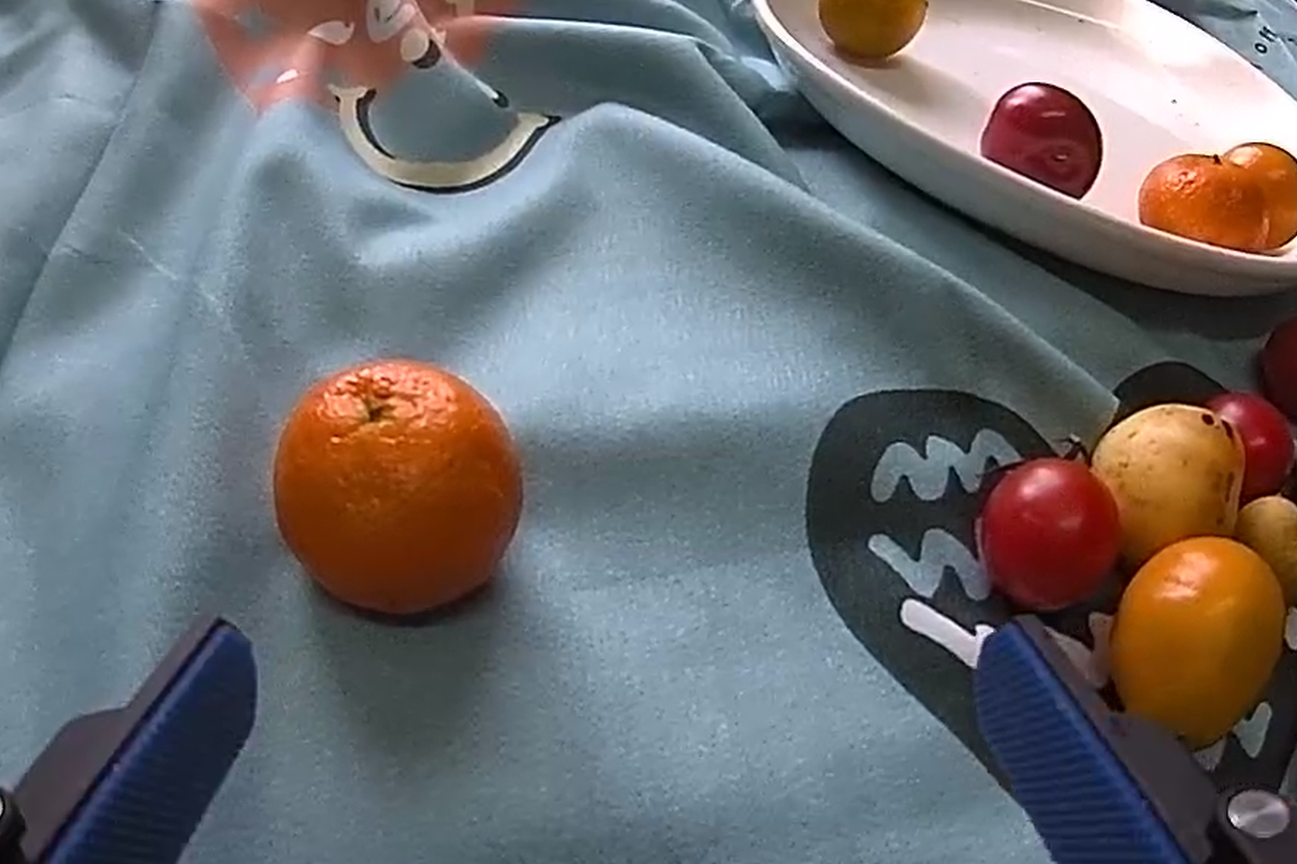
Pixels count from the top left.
Operator: If the orange at (x=395, y=477) started tipping sideways toward the yellow fruit at (x=1170, y=464), which side of the orange at (x=395, y=477), left or right as the camera sees it, would need a brace?
(a) right (b) left
Robot: a
Operator: Hit the white plate at (x=1162, y=87) from its left side, as seen in the image: would it move toward the picture's middle?
(a) yes (b) no
Robot: b
Operator: Suppose the orange at (x=395, y=477) gets carried past the yellow fruit at (x=1170, y=464) to its far side. Would it go right or left across the image?
(a) right (b) left
Robot: a
